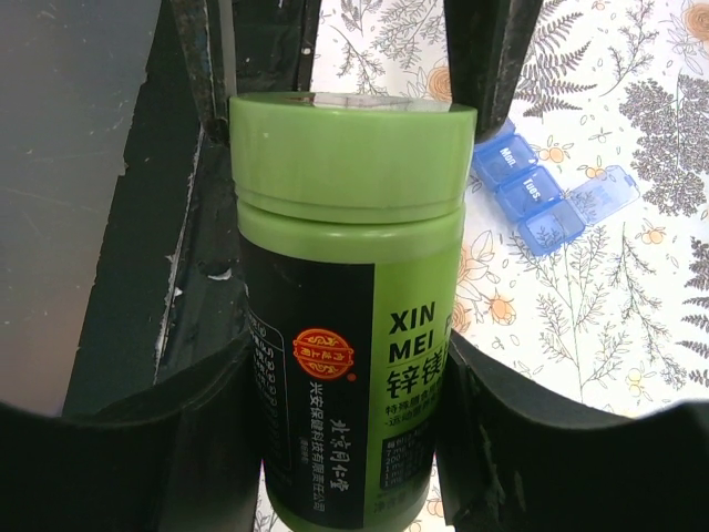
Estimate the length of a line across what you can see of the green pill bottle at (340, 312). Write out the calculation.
True size ≈ 4.4 cm
Endpoints: (249, 312), (451, 312)
Size in pixels = 451 - 249 = 202 px
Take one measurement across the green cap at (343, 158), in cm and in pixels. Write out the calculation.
True size ≈ 4.5 cm
Endpoints: (231, 153), (469, 165)
Size in pixels = √((469 - 231)² + (165 - 153)²) = 238 px
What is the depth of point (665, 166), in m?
0.336
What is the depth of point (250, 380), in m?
0.109
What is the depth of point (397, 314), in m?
0.084
